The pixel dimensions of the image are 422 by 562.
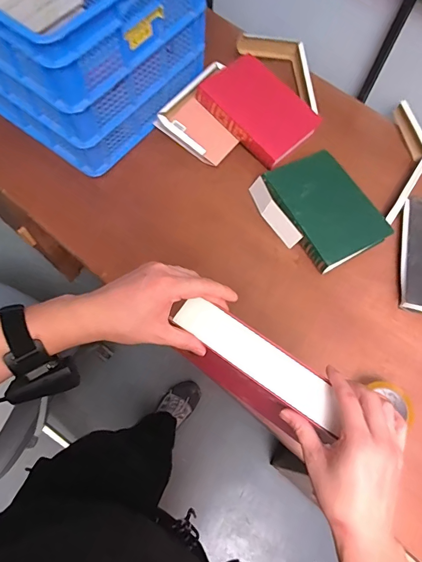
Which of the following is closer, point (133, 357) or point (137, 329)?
point (137, 329)

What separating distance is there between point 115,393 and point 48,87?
1.216 m

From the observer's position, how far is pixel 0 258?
7.353 feet

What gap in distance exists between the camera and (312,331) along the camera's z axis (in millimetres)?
861

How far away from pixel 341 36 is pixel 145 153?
851mm

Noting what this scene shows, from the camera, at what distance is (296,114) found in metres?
1.017

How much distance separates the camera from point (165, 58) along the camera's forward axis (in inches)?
35.75

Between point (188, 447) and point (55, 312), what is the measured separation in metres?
1.325

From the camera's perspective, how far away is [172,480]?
5.052ft

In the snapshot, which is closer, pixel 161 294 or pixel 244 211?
pixel 161 294

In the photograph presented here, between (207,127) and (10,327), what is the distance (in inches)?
30.04

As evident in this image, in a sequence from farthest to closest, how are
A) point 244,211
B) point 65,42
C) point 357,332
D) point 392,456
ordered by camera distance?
point 244,211 → point 357,332 → point 65,42 → point 392,456

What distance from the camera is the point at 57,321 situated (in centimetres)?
40.5

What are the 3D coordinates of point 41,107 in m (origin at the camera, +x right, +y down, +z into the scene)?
(-0.384, -0.392, 0.898)

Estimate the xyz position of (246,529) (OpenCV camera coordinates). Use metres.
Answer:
(0.132, 0.927, 1.478)

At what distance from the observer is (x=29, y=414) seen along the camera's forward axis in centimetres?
102.7

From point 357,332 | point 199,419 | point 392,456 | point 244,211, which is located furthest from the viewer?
point 199,419

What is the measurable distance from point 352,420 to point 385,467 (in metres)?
0.049

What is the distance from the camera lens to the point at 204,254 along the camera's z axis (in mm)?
970

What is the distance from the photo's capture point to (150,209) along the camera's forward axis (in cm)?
100.3

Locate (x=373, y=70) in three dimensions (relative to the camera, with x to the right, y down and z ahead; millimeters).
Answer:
(421, -546, 1029)

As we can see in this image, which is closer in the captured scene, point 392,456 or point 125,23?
point 392,456

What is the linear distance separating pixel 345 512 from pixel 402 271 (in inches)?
24.53
